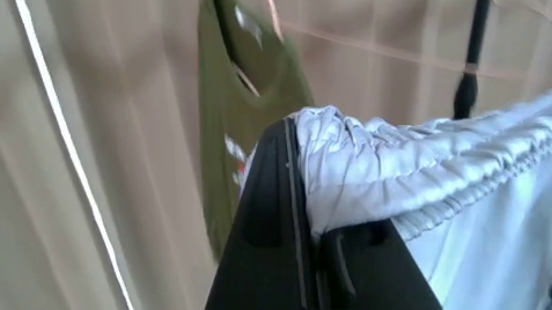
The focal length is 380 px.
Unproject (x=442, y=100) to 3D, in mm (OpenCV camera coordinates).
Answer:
(360, -119, 817)

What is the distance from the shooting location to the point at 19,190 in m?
0.594

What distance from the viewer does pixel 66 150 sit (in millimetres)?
587

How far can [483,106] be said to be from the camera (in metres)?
0.863

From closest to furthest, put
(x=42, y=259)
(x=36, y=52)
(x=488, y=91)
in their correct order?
(x=36, y=52), (x=42, y=259), (x=488, y=91)

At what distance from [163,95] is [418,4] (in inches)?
19.32

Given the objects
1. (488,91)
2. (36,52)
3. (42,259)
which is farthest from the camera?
(488,91)

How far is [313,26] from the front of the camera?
65.1 cm

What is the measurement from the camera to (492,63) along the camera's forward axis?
81.4 cm

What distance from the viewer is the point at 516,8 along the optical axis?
0.773 metres

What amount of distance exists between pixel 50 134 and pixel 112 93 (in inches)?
4.42

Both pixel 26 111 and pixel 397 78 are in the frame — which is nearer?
pixel 26 111

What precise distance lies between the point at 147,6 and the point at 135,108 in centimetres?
15.9

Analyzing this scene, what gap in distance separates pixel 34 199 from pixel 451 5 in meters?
0.822

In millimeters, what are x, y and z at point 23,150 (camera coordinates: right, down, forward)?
(-383, -6, 563)

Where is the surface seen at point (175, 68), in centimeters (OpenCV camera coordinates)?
(-16.0, -13.7, 59.3)

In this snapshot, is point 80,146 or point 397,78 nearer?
point 80,146

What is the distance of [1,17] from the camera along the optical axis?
0.471m

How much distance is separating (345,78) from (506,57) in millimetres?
389

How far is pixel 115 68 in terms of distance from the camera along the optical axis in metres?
0.561

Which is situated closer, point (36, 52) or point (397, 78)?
point (36, 52)

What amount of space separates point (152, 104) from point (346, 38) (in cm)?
36.1

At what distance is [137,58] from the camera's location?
22.17 inches
